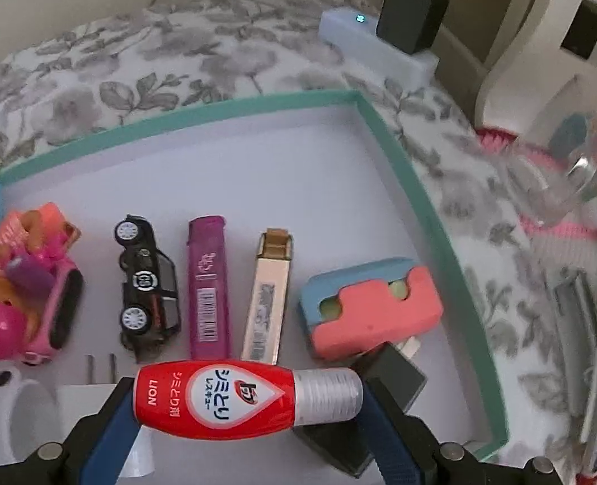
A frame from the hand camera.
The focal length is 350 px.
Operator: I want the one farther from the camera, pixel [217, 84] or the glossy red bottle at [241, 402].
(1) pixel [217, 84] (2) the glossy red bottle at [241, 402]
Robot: 1
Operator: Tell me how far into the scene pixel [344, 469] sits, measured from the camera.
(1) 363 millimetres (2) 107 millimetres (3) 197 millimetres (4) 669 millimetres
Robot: 2
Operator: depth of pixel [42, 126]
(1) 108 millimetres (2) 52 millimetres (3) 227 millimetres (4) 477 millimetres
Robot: 3
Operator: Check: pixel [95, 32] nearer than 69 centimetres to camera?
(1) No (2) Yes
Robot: 2
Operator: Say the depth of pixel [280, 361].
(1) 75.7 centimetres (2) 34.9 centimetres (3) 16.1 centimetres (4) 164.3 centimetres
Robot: 3
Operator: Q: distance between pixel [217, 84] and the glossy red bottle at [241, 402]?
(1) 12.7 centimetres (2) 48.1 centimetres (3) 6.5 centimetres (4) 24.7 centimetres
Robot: 4
